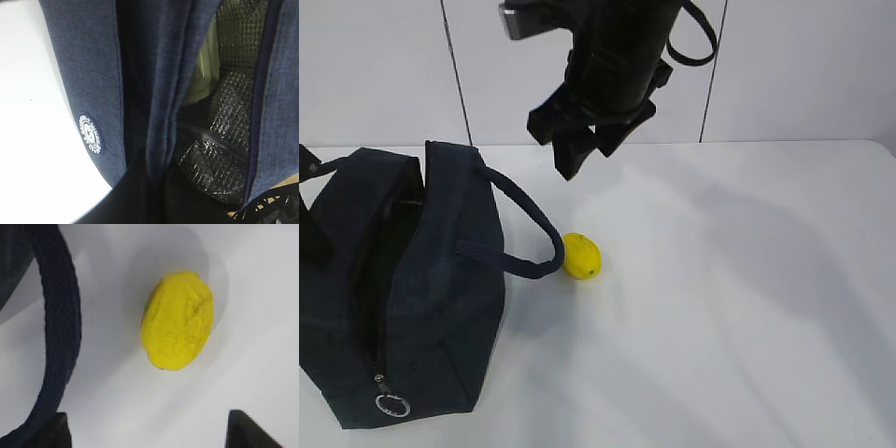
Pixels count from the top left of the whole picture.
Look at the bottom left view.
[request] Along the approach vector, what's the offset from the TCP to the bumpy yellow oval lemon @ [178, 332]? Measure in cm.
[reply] approx. 16 cm
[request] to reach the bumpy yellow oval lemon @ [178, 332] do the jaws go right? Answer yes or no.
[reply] yes
